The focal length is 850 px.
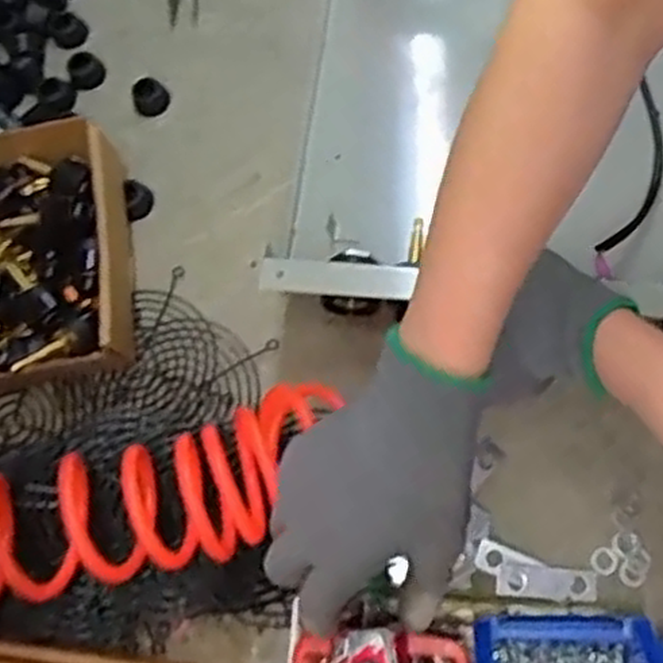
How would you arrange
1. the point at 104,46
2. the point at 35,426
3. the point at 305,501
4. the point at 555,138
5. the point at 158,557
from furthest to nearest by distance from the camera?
1. the point at 104,46
2. the point at 35,426
3. the point at 158,557
4. the point at 305,501
5. the point at 555,138

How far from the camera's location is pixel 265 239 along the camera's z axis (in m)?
0.636

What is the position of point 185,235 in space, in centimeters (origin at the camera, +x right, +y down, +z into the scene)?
(-10.7, -7.4, 64.5)

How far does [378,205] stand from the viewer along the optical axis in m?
0.621

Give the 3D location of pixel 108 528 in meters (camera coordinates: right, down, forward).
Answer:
(-0.135, 0.119, 0.558)

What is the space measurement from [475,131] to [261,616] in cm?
33.2

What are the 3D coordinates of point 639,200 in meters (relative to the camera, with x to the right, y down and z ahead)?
(0.213, -0.090, 0.558)

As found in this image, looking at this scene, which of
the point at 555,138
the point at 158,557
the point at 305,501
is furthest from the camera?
the point at 158,557

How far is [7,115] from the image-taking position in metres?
0.683

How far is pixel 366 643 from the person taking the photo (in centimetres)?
46.1

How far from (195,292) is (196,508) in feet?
0.573

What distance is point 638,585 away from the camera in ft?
1.716

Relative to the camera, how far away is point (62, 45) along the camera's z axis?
27.77 inches

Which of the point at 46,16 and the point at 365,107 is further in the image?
the point at 46,16

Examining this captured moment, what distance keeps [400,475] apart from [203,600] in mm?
193

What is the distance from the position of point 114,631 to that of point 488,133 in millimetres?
383

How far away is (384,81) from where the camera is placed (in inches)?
25.13

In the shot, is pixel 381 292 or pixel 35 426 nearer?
pixel 381 292

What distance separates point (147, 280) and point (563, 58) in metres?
0.376

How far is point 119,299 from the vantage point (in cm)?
58.5

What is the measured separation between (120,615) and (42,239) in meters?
0.255

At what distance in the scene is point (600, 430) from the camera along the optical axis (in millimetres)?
553

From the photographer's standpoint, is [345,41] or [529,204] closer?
[529,204]
